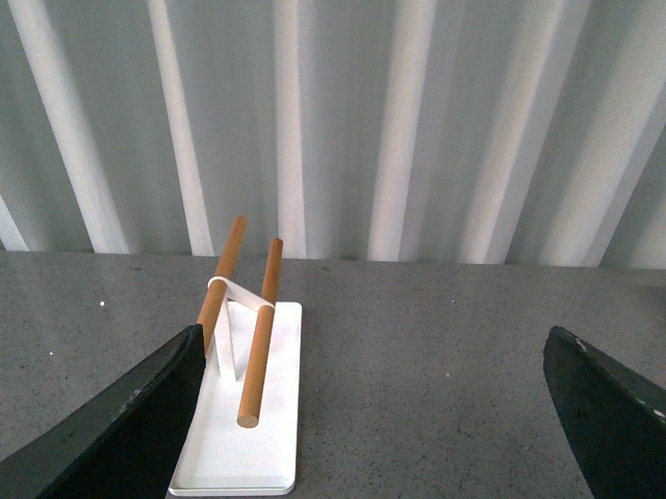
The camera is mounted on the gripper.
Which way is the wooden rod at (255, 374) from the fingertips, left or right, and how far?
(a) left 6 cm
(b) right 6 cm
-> a
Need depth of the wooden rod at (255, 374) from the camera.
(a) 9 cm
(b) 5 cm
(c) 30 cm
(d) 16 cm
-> c
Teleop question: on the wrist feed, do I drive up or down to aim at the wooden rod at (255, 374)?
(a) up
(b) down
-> b
